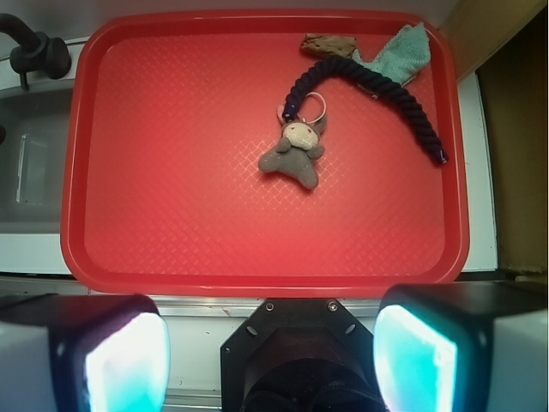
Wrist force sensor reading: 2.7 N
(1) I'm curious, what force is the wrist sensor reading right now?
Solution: 2.7 N
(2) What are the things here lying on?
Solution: A red plastic tray
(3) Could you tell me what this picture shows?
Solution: A red tray beside a sink holds a small grey plush keychain, a dark braided rope, a teal cloth and a brown scrap, with the gripper's two jaws at the bottom of the view.
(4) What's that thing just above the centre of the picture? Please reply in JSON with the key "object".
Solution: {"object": "small grey plush toy keychain"}
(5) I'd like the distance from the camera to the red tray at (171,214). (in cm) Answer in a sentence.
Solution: I'd estimate 29.2 cm.
